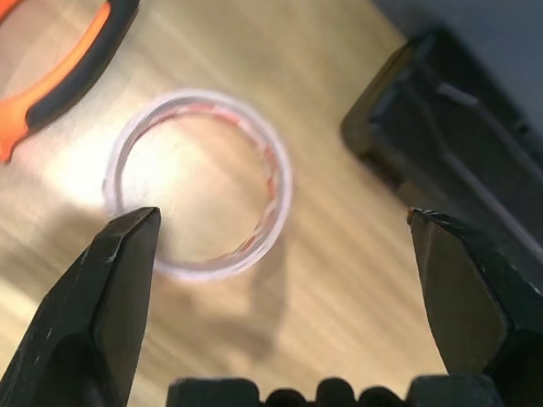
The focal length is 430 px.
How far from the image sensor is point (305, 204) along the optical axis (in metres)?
0.238

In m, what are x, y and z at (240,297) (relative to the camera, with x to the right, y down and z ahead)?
(-0.016, 0.048, 0.223)

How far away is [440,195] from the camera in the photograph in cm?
23.5

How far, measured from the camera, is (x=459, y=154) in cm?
23.7

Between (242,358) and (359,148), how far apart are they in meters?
0.126

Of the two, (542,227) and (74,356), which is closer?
(74,356)

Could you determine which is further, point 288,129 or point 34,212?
point 288,129

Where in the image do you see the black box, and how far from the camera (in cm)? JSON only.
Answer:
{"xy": [475, 167], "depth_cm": 24.0}

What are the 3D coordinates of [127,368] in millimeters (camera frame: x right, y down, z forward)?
(-31, 35, 92)

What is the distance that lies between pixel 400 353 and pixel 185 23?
21.9cm

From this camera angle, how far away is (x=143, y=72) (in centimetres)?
20.8

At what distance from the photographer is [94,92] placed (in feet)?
0.655

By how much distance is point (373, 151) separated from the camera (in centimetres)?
22.9

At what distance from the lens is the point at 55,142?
19.2cm

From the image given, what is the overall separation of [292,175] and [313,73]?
5.9cm

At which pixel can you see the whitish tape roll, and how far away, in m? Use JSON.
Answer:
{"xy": [199, 185], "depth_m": 0.217}

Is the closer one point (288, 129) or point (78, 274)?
point (78, 274)

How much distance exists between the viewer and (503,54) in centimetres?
23.3

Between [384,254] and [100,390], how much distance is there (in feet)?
0.656
